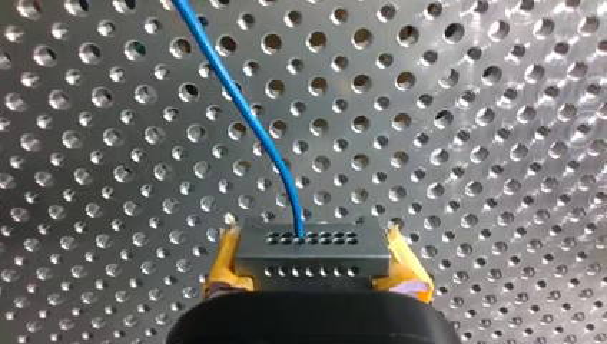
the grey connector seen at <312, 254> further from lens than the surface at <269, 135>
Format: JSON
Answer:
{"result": false}
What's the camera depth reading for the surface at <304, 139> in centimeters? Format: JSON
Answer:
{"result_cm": 21.3}
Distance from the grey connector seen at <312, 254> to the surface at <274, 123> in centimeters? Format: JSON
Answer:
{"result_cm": 11.0}
